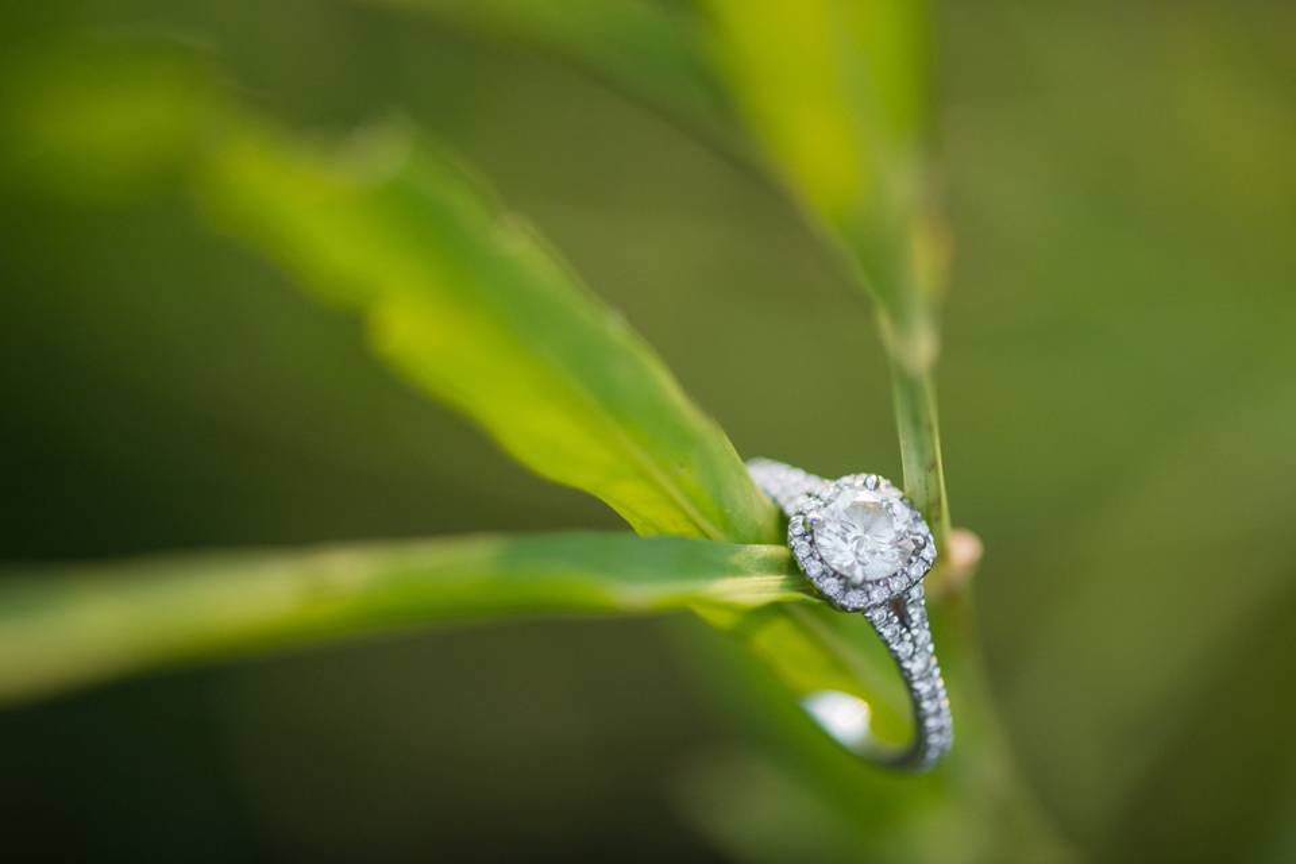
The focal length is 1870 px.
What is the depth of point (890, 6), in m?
0.13
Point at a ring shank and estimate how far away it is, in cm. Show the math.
Location: (897, 640)
Edge pixels: (786, 465), (929, 767)
Size in pixels = √((929 − 786)² + (767 − 465)²) = 334 px
Real size ≈ 2.1 cm
Depth = focal length × real size ÷ size in pixels = 1870 × 2.1 ÷ 334 = 11.8 cm
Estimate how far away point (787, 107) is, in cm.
13.1
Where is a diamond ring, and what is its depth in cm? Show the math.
Location: (874, 583)
Edge pixels: (830, 481), (925, 770)
Size in pixels = √((925 − 830)² + (770 − 481)²) = 304 px
Real size ≈ 1.8 cm
Depth = focal length × real size ÷ size in pixels = 1870 × 1.8 ÷ 304 = 11.1 cm
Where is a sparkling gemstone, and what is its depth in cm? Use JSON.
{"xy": [863, 536], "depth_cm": 10.7}
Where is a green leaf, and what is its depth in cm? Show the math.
Location: (488, 324)
Edge pixels: (232, 130), (771, 539)
Size in pixels = √((771 − 232)² + (539 − 130)²) = 677 px
Real size ≈ 4.0 cm
Depth = focal length × real size ÷ size in pixels = 1870 × 4.0 ÷ 677 = 11.0 cm
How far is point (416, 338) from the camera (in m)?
0.11
